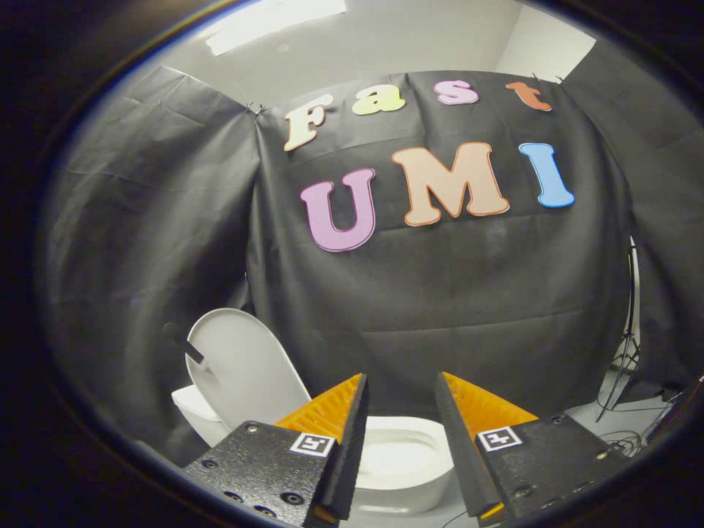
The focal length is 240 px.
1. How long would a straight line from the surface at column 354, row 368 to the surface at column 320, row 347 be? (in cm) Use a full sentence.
The distance from the surface at column 354, row 368 to the surface at column 320, row 347 is 14.5 cm.
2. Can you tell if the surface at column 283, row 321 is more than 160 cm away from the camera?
no
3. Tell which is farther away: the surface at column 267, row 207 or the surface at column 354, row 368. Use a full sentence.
Ranking the surface at column 267, row 207 and the surface at column 354, row 368 by depth, the farther comes out as the surface at column 267, row 207.
